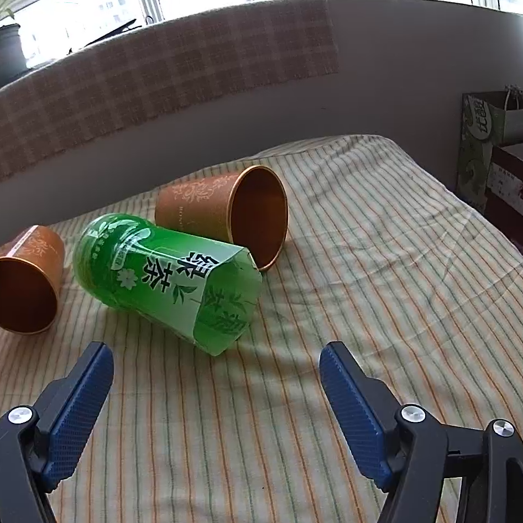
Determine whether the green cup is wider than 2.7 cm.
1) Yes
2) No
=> 1
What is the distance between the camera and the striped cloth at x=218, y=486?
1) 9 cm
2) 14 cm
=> 2
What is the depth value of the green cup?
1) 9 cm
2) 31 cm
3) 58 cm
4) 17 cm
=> 4
